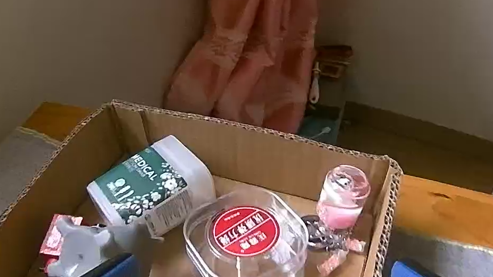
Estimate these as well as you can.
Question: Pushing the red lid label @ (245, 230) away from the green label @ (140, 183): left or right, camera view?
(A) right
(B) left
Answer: A

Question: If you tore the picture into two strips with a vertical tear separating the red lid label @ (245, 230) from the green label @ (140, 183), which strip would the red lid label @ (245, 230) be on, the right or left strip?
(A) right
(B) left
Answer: A

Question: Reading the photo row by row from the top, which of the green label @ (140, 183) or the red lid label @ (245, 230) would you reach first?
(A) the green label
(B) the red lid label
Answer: A

